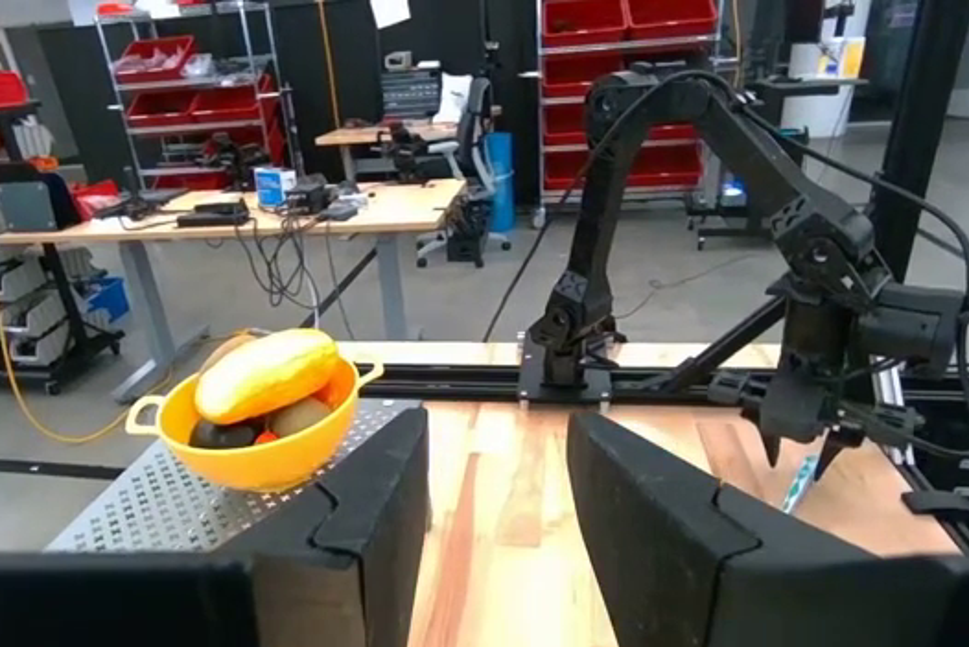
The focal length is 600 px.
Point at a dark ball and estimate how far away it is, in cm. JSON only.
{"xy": [231, 435], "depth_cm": 43.2}
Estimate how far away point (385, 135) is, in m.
4.38
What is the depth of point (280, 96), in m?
4.87
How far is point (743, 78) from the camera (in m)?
3.85
